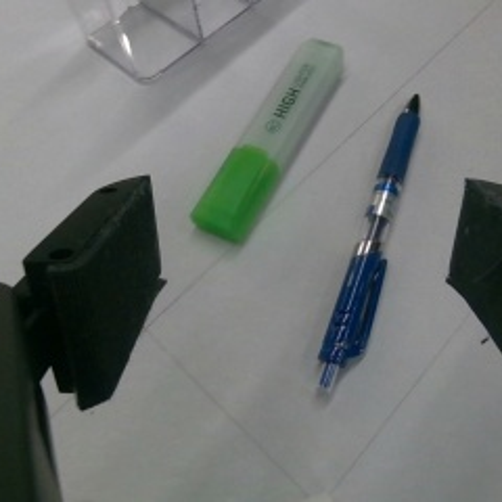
Query: If the goal is to get the blue pen at 348,331 nearer the photo's vertical midline, should I tap its right or left side?
Result: Right
Query: If the highlighter at 231,203 slid steadily leftward across the picture while the blue pen at 348,331 stayed put, would their side-to-side gap shrink at first?
Result: No
